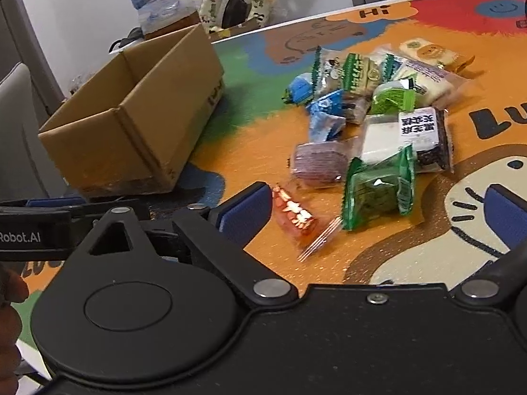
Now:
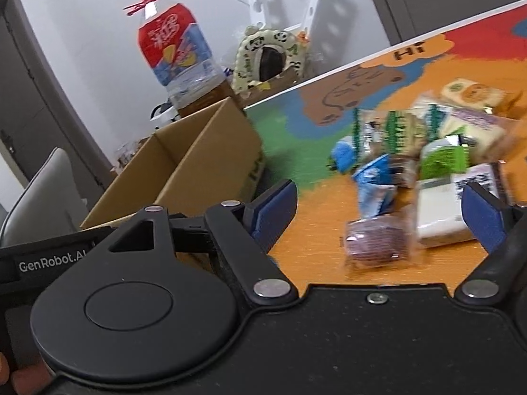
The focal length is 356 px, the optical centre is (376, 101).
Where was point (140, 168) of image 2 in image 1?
[102, 82]
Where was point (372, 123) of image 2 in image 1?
[332, 61]
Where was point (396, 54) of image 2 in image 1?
[361, 13]
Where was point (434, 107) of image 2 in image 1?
[391, 56]
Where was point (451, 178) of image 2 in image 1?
[399, 116]
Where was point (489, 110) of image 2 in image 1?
[441, 66]
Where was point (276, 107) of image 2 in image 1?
[240, 45]
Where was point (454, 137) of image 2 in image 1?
[405, 81]
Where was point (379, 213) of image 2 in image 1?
[327, 140]
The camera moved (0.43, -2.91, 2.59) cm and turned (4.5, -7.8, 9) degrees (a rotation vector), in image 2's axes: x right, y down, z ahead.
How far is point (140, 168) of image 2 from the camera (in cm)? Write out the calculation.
Match in image 1: (102, 82)
Lens distortion: too large to triangulate
Estimated depth ≈ 37.9 cm
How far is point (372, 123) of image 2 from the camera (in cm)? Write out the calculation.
Match in image 1: (332, 61)
Lens distortion: small
Corrected for the turn = (332, 61) rotated by (-4.5, 7.8, -9) degrees = (377, 93)
Shift in y = 93 - 123 = -30 px
Pixels from centre = 93 - 101 = -8 px
Depth = (focal length * move down - pixels from centre * move ahead) / shift = (356 * (-2.91) - (-8) * 2.59) / (-30) = (-1035.96 - (-20.72)) / (-30) = -1015.24 / (-30) = 33.8 cm
